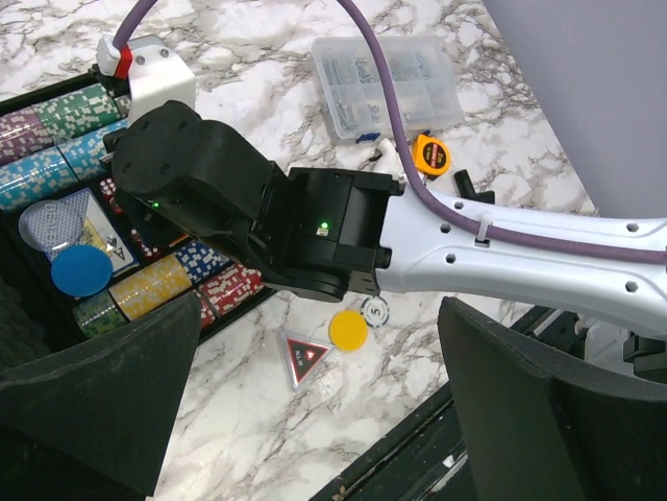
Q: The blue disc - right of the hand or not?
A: Nope.
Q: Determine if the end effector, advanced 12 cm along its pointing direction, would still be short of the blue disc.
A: Yep.
